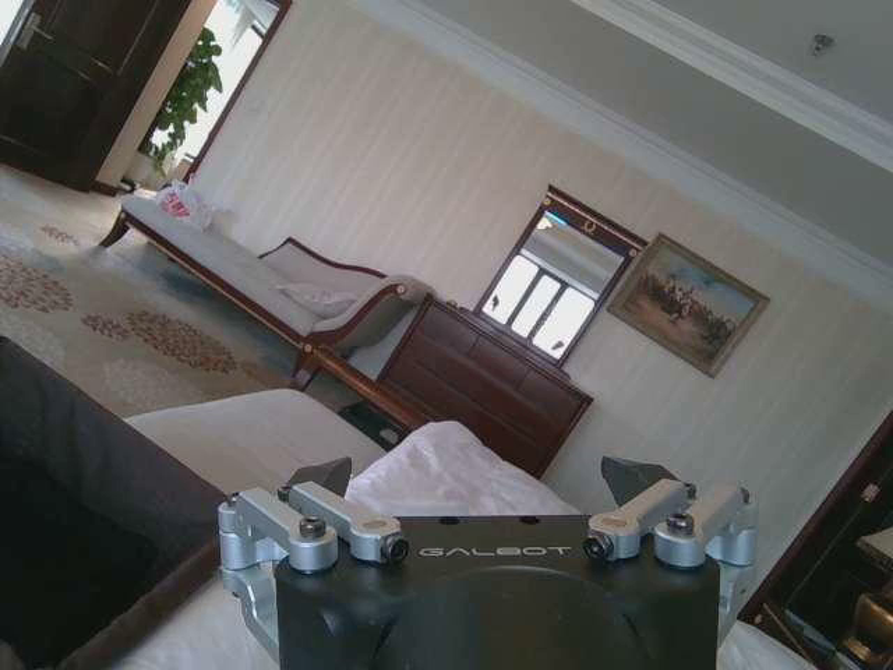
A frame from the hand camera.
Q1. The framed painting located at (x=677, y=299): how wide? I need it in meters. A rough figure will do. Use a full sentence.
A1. The framed painting located at (x=677, y=299) has a width of 0.8 meters.

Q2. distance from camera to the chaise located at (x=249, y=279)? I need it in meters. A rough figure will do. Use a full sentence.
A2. From the viewpoint of this photo, the chaise located at (x=249, y=279) is 3.2 meters away.

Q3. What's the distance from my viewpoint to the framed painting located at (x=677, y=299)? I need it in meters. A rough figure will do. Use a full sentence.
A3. The framed painting located at (x=677, y=299) is at a depth of 3.4 meters.

